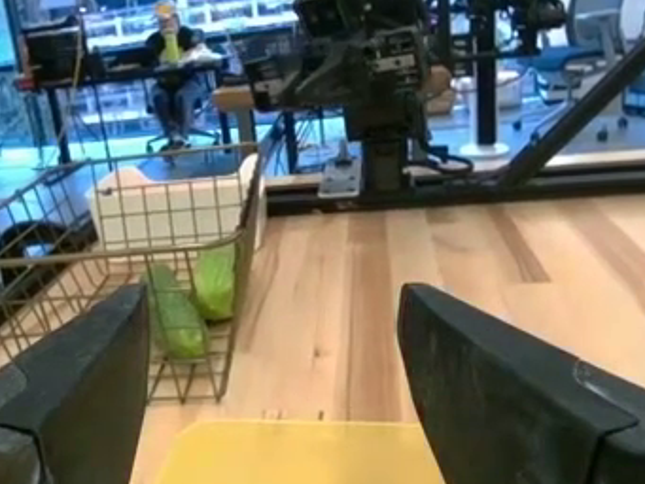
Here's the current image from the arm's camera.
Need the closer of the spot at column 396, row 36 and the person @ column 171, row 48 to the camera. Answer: the spot at column 396, row 36
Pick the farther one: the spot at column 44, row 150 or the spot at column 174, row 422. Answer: the spot at column 44, row 150
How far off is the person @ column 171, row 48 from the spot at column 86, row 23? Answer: 0.63 m
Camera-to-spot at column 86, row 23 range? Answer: 3.97 m
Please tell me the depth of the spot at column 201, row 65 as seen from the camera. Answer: 4.04 m
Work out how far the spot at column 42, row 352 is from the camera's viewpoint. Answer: 0.07 m
